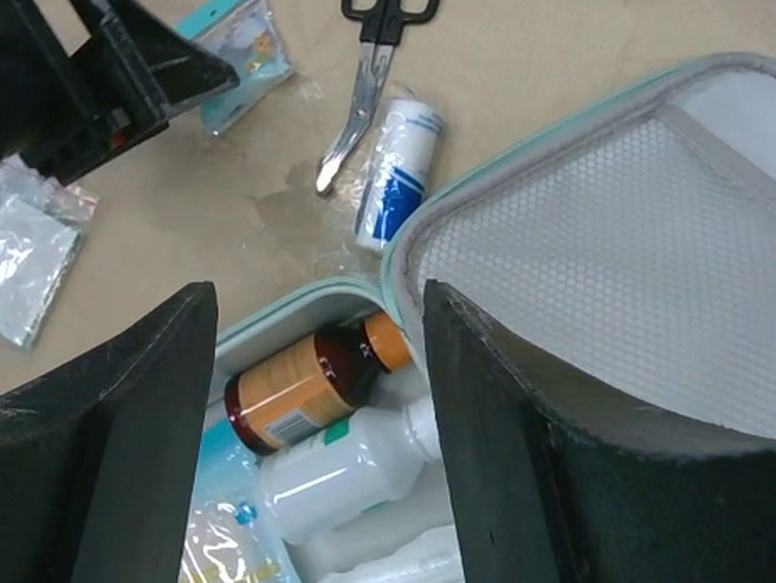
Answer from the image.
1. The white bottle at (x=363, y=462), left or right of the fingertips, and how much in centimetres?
right 2.0 cm
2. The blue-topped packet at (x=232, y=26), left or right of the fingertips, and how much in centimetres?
left 5.8 cm
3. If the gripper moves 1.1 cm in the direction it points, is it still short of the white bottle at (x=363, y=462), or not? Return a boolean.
true
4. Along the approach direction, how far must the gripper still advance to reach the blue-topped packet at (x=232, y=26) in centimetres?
29.2 cm
